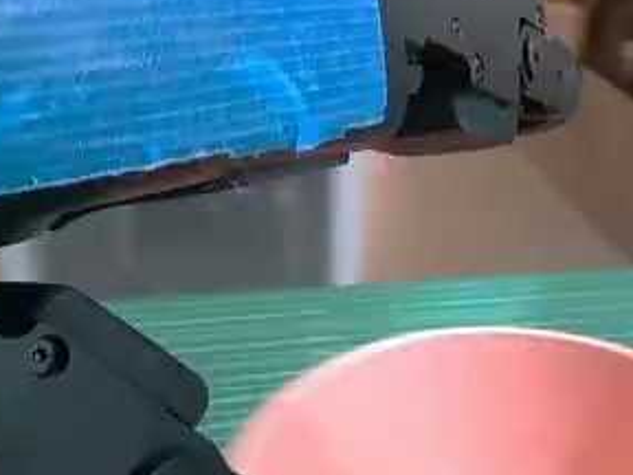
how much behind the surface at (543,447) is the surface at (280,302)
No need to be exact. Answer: By about 194 millimetres.
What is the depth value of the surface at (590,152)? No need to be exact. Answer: About 2585 millimetres.
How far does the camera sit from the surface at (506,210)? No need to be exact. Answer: It's 2231 millimetres away.
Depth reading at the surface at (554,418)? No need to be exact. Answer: Looks like 337 millimetres.
